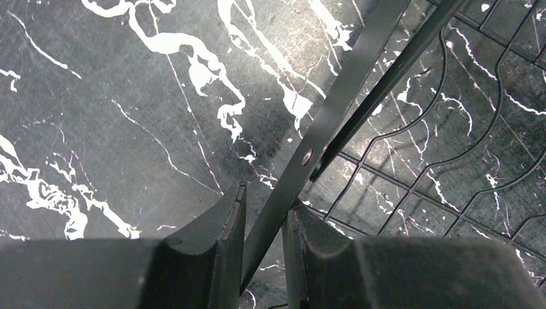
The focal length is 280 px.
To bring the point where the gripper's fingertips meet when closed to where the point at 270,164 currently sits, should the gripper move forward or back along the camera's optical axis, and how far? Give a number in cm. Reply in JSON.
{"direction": "forward", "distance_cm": 3.3}

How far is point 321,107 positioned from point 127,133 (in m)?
0.124

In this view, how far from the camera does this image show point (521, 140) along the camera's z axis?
17.6 centimetres

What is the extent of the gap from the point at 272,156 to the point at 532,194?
0.176 metres

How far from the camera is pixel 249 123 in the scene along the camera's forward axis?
17.7 centimetres

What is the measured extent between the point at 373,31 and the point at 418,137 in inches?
2.83

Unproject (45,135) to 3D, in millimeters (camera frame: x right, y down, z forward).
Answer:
(-146, -14, 180)

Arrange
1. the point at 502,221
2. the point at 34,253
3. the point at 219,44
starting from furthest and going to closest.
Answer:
the point at 502,221 > the point at 219,44 > the point at 34,253

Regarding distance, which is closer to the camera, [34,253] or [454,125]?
[34,253]

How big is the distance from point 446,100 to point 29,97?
263 mm

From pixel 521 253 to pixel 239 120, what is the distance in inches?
8.52

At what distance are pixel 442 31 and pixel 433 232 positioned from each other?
0.425ft

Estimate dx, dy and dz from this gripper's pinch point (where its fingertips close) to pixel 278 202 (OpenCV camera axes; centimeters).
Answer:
(0.7, 0.3, -2.0)

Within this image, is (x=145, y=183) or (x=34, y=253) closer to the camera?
(x=34, y=253)

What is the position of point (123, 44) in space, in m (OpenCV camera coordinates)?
(-0.088, -0.068, 0.167)

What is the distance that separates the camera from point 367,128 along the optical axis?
6.93 inches

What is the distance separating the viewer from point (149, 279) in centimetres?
3.8

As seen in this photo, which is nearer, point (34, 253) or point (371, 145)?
point (34, 253)

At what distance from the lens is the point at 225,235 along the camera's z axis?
0.083 m

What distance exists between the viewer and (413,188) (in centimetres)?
18.4

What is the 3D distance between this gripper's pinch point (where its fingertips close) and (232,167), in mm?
41

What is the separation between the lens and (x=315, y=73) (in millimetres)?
170

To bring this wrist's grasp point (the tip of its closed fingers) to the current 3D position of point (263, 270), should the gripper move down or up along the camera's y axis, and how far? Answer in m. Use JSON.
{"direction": "down", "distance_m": 0.063}

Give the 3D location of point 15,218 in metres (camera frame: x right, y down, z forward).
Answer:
(-0.177, 0.043, 0.193)

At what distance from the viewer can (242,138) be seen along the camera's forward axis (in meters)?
0.179

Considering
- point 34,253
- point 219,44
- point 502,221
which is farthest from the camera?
point 502,221

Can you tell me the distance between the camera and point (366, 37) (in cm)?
16.1
